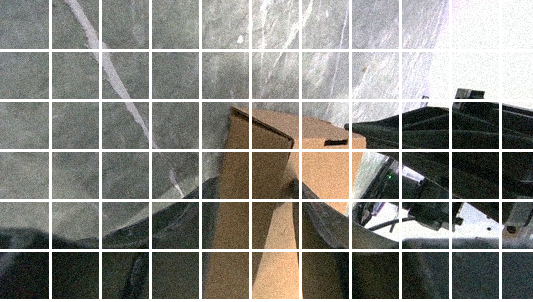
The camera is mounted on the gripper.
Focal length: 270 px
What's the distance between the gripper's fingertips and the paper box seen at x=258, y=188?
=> 3 millimeters
